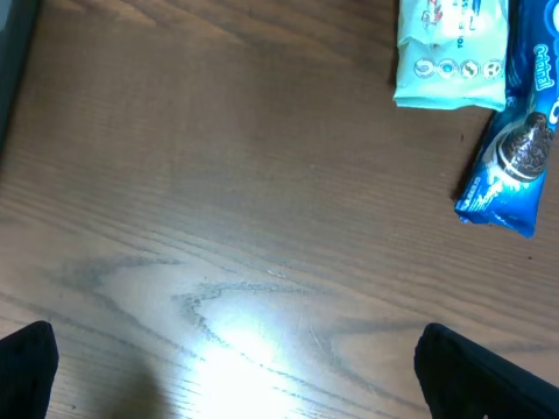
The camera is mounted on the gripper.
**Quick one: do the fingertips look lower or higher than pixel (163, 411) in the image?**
Higher

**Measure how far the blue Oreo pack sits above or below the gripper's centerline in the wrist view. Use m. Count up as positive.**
0.075

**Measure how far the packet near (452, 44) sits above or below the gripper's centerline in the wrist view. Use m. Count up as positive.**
0.061

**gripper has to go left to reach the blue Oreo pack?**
No

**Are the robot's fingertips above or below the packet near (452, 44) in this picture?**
Below

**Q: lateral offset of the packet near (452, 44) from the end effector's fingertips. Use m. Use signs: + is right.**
0.152

